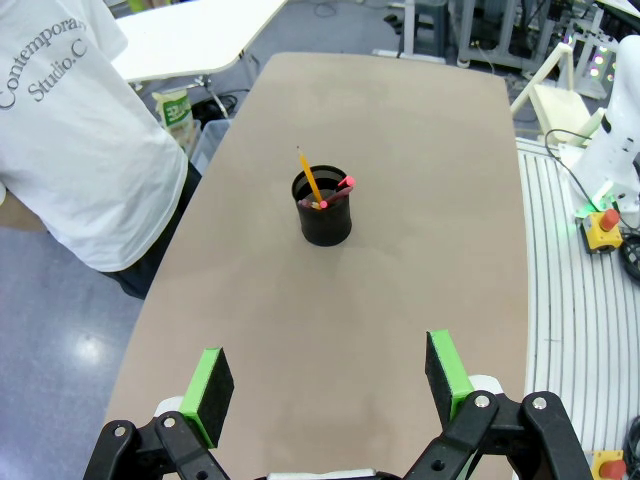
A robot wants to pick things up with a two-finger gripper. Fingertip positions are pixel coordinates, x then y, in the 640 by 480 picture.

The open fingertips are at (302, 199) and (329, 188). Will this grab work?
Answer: Yes

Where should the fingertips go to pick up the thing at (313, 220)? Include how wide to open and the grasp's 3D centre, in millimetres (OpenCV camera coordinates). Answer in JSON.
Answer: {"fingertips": [[293, 180], [357, 185]], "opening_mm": 88, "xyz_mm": [5, -86, 480]}

